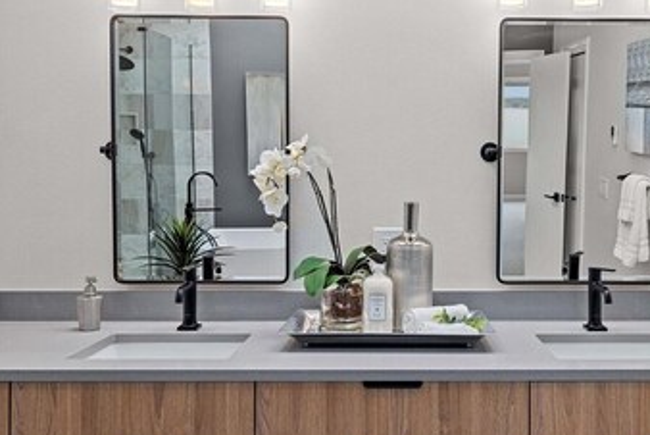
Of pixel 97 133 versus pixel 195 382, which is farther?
pixel 97 133

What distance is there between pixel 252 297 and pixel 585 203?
3.60ft

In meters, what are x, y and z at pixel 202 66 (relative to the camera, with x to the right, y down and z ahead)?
(-0.38, -0.48, 2.48)

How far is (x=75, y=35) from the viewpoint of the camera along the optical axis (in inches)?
100.0

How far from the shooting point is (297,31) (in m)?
2.48

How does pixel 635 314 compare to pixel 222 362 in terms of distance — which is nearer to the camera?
pixel 222 362

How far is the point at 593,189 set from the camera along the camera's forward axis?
238 cm

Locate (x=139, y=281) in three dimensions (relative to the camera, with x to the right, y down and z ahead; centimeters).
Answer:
(-58, 20, 254)

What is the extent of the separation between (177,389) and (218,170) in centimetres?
82

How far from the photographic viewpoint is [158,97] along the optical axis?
2499 mm

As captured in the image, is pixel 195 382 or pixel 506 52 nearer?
pixel 195 382

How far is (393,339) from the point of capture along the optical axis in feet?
6.76

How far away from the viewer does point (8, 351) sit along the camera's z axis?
6.97 feet

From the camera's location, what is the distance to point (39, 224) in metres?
2.58

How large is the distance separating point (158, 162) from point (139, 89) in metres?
0.24

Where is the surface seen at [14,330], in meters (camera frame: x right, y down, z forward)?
(-0.93, 0.34, 2.44)

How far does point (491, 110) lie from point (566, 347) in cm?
77

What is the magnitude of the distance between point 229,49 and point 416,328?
1.06 m

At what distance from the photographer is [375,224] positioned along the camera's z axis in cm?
248

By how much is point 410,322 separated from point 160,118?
1.03 meters

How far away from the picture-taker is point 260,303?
8.21ft
